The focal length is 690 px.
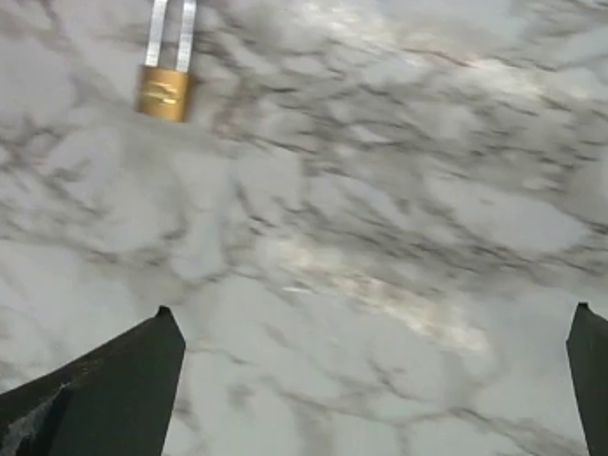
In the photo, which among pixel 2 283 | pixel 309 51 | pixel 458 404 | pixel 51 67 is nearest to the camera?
pixel 458 404

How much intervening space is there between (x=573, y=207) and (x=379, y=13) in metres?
0.129

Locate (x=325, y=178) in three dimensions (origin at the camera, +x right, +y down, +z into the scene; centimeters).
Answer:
(1.1, -2.5, 34.5)

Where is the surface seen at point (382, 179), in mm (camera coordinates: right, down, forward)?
(38, -23, 330)

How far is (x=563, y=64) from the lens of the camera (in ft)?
0.929

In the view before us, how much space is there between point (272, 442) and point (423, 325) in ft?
0.367

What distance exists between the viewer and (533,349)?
0.981 feet

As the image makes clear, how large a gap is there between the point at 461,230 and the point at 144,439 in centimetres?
20.9

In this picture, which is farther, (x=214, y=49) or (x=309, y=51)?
(x=214, y=49)

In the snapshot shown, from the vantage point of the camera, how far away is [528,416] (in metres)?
0.302

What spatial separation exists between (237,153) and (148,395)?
24.6 cm

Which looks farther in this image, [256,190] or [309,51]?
[256,190]

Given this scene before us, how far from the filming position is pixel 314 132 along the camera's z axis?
34.6 cm

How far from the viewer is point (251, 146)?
365mm

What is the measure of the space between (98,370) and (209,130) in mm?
273

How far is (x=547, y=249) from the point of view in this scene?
29.2 centimetres

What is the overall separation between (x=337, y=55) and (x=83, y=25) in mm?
166

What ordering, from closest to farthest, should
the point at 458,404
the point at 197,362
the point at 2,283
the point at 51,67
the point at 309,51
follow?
the point at 458,404
the point at 309,51
the point at 197,362
the point at 51,67
the point at 2,283

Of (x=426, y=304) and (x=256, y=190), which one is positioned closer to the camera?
(x=426, y=304)

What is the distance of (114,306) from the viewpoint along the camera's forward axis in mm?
422

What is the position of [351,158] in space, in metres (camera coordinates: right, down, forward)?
(0.024, -0.034, 0.337)

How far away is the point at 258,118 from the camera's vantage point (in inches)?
14.25

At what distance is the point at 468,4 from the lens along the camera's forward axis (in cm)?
30.2
